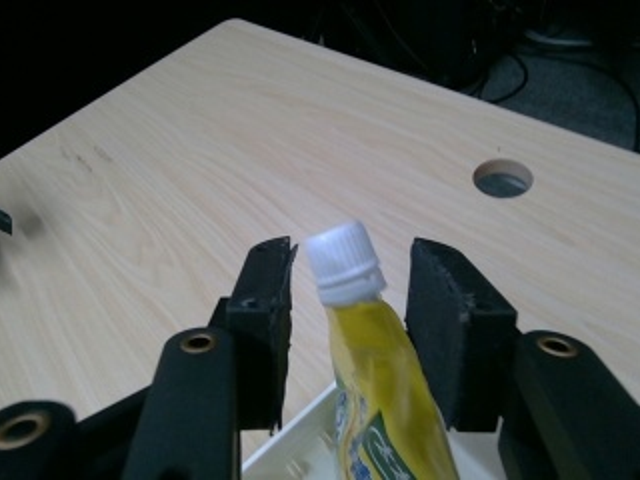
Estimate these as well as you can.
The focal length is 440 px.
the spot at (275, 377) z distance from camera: 77 mm
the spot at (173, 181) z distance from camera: 479 mm
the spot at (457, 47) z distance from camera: 1368 mm
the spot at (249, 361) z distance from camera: 75 mm
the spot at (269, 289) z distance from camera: 80 mm
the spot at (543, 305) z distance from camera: 308 mm
